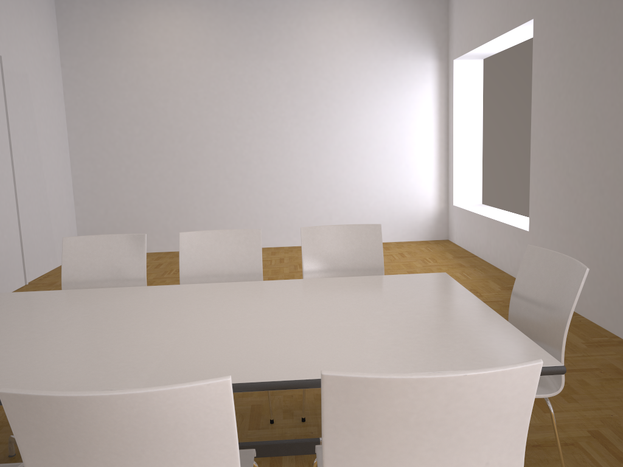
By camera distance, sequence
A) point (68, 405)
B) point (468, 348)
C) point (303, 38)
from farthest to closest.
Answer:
point (303, 38) → point (468, 348) → point (68, 405)

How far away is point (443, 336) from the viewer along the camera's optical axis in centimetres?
188

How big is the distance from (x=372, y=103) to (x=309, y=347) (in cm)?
599

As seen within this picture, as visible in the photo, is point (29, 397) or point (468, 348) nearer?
point (29, 397)

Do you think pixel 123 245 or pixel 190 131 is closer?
pixel 123 245

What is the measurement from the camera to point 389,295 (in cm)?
241

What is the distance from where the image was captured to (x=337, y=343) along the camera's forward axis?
72.5 inches

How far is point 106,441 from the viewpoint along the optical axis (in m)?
1.14

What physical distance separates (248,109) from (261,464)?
18.4ft

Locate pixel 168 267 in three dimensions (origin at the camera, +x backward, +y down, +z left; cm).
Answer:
(-653, 55, 174)

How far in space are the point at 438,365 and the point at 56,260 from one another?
625 centimetres

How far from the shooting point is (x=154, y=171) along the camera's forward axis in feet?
24.2

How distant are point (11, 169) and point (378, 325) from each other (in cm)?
510

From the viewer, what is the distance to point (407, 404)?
1.13m

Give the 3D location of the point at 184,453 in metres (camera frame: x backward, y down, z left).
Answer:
(-1.18, 0.51, 0.28)

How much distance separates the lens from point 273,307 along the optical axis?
7.48 ft

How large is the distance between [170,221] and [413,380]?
6.75 meters

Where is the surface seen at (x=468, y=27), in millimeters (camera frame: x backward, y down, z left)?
(-6526, -2362, -1895)

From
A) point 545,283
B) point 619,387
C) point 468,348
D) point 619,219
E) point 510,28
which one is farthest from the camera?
point 510,28

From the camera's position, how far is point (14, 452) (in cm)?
254

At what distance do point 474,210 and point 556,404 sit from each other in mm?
4182

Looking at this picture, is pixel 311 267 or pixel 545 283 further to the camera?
pixel 311 267

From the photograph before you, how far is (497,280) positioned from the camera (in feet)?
17.6
